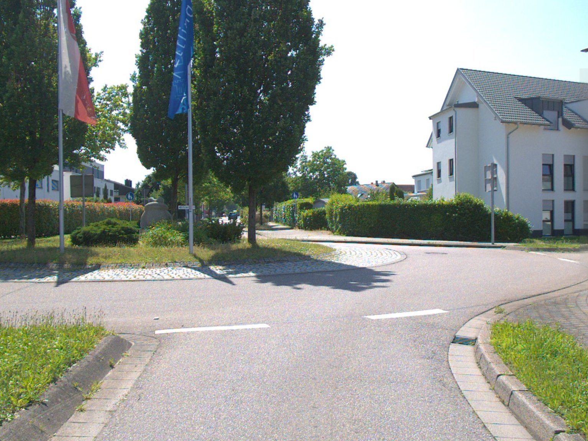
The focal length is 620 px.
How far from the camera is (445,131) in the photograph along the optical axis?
4386cm

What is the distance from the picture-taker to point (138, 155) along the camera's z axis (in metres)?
25.7

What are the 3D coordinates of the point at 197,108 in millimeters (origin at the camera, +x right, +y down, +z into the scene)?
(-2869, -3177, 18412)

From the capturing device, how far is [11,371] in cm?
527

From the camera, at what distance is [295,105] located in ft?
60.1

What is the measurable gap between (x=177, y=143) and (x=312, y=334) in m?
17.6

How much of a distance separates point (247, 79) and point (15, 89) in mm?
7048

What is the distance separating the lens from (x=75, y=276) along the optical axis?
14055mm

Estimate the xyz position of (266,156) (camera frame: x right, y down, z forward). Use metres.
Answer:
(-0.80, -1.76, 18.04)

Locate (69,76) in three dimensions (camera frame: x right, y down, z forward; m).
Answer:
(-6.30, -3.85, 17.47)

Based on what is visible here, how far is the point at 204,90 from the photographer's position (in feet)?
61.7

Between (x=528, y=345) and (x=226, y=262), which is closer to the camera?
(x=528, y=345)

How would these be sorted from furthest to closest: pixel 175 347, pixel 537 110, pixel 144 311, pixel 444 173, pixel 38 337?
pixel 444 173, pixel 537 110, pixel 144 311, pixel 175 347, pixel 38 337

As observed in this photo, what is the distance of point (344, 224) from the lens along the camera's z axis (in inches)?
1576

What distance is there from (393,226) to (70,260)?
23076mm

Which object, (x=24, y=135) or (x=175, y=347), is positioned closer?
(x=175, y=347)

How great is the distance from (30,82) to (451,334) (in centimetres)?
1609

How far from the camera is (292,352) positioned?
22.9 feet

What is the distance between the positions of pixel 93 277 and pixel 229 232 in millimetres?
7481

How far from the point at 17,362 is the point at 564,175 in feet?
132

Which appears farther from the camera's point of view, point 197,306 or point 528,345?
point 197,306

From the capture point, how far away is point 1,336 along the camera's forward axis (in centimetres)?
677

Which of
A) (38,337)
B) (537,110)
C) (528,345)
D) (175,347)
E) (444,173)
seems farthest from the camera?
(444,173)
